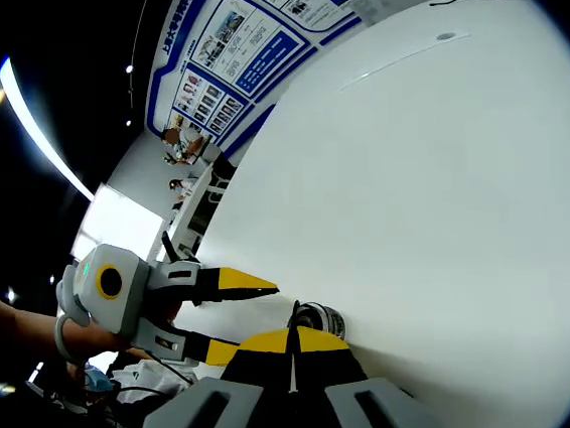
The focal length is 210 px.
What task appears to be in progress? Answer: Apparently grasping a small round object on a table.
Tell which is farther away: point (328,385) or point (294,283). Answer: point (294,283)
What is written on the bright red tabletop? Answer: The tabletop is white, with no visible writing.
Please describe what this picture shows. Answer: The picture shows black and yellow gripper fingers near a small, round, dark and silver object on a white table, with a second gripper device, people and blue-and-white wall panels in the background.
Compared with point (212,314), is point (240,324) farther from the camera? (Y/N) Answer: N
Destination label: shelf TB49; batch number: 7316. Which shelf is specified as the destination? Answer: Shelf TB49
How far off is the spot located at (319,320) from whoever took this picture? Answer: ~12.8 centimeters
